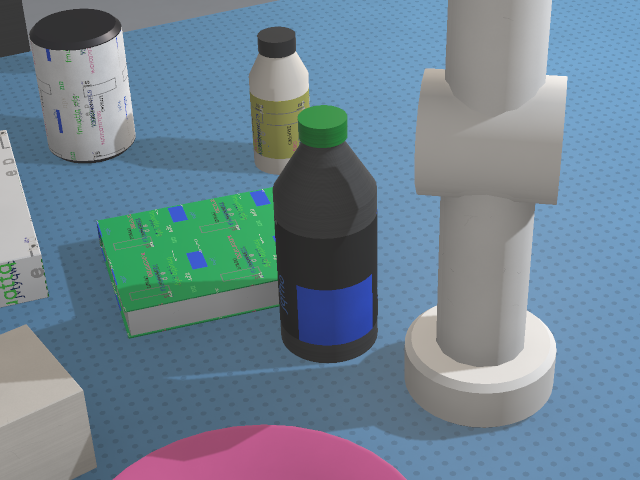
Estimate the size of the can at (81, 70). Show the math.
Real size ~ 12.6 cm
Edges: (71, 9), (97, 161)
Apparent size = sqrt((97 - 71)**2 + (161 - 9)**2) = 154 px
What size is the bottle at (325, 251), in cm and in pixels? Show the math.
Real size ~ 17.1 cm
Edges: (323, 105), (328, 362)
Apparent size = sqrt((328 - 323)**2 + (362 - 105)**2) = 257 px
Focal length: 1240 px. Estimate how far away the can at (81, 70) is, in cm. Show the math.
Depth = focal length * real size / apparent size = 1240 * 12.6 / 154 = 101.5 cm
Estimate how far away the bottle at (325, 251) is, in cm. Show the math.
Depth = focal length * real size / apparent size = 1240 * 17.1 / 257 = 82.5 cm
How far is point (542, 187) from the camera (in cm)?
66.7
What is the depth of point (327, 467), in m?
0.715
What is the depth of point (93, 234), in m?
0.948
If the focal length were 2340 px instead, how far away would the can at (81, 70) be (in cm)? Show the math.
Depth = focal length * real size / apparent size = 2340 * 12.6 / 154 = 191.5 cm
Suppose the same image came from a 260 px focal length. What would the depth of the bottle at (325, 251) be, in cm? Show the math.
Depth = focal length * real size / apparent size = 260 * 17.1 / 257 = 17.3 cm
